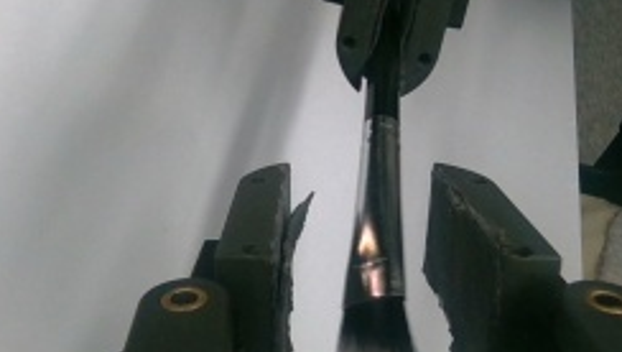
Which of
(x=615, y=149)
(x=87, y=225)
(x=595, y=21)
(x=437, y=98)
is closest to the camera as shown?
(x=87, y=225)

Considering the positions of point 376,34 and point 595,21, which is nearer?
point 376,34

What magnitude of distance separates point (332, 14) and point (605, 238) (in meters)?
0.220

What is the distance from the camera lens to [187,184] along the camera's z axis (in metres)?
0.205

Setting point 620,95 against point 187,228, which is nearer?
point 187,228

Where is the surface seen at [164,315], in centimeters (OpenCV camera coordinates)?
(-1.8, 1.7, 6.9)

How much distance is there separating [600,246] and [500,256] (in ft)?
0.972

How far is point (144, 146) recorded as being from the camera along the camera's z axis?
0.685 ft

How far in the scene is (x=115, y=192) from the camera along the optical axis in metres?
0.199

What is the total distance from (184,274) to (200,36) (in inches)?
4.01

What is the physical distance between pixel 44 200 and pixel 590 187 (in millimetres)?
418

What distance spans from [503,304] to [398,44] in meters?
0.084

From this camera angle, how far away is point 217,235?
0.198m

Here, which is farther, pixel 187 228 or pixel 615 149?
pixel 615 149

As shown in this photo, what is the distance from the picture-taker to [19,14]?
0.226 metres

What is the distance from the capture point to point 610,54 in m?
1.214

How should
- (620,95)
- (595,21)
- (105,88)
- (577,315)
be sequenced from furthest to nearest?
(595,21) > (620,95) > (105,88) > (577,315)

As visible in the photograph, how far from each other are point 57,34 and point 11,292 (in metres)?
0.106

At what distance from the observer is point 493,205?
0.294 ft

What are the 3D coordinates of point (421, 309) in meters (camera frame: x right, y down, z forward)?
(0.040, 0.048, 0.197)

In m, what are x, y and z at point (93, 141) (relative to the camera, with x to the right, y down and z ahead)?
(-0.081, -0.013, 0.207)

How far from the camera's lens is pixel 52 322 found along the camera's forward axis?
177mm

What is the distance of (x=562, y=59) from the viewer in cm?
25.9
